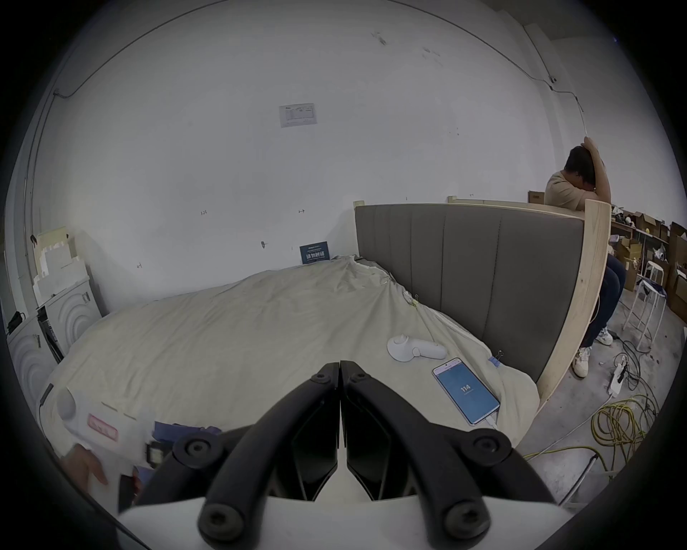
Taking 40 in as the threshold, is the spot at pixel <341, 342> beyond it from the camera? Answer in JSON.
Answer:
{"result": false}
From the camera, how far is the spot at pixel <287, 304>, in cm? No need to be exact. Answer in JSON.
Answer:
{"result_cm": 73}
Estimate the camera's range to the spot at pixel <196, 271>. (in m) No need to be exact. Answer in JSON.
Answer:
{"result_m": 1.10}
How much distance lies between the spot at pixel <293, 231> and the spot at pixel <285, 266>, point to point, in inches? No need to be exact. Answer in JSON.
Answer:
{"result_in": 9}
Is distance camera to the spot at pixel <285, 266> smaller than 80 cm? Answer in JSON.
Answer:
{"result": false}
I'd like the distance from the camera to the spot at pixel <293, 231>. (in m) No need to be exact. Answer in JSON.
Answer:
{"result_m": 1.21}
